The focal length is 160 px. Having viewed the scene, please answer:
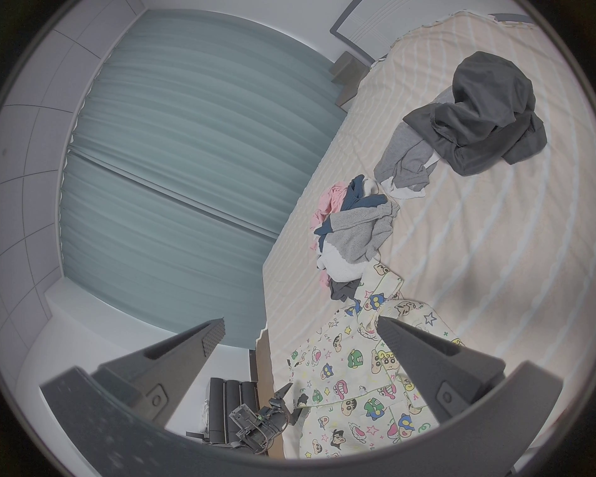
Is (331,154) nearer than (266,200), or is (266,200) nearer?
(331,154)

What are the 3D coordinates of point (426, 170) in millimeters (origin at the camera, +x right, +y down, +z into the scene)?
(322, -172, 325)

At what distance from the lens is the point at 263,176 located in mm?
1257

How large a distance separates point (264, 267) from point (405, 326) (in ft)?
4.328

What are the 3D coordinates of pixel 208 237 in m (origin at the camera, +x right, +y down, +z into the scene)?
(-0.780, -0.011, 1.304)

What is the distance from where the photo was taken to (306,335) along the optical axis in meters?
0.536

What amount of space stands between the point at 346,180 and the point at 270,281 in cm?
79.7

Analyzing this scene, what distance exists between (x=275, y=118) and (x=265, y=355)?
94.35 inches

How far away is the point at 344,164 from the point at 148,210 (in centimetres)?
153.5

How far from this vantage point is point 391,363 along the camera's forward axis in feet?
0.794

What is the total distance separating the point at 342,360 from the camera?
0.363 m

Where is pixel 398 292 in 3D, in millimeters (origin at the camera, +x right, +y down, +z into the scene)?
(224, 119, 319)

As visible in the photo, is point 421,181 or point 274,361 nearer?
point 421,181

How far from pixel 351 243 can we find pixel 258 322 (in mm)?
1807

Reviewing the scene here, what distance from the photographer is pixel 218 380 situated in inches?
51.78

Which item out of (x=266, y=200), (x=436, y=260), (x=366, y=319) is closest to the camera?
(x=436, y=260)

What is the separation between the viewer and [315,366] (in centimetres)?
43.1

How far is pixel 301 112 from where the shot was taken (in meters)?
1.144

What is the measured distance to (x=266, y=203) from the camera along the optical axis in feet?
4.403

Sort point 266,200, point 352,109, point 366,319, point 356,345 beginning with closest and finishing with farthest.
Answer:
point 366,319 → point 356,345 → point 352,109 → point 266,200

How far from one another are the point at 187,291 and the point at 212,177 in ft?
3.747

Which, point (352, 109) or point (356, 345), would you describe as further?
point (352, 109)

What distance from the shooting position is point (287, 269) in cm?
90.0
